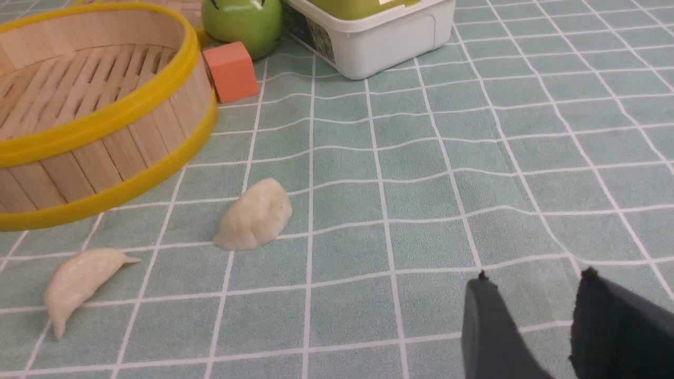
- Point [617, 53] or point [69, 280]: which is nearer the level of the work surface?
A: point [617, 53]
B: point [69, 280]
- A: point [617, 53]
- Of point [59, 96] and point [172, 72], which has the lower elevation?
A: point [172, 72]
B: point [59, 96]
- B: point [59, 96]
